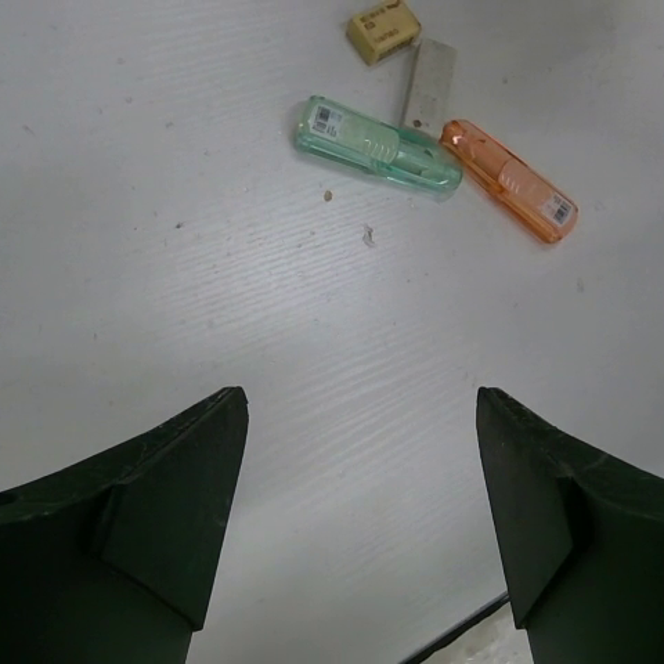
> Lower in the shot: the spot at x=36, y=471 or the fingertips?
the spot at x=36, y=471
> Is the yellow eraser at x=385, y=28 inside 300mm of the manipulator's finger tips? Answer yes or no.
yes
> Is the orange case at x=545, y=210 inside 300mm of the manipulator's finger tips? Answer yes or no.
yes
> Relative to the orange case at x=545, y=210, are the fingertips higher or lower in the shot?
lower
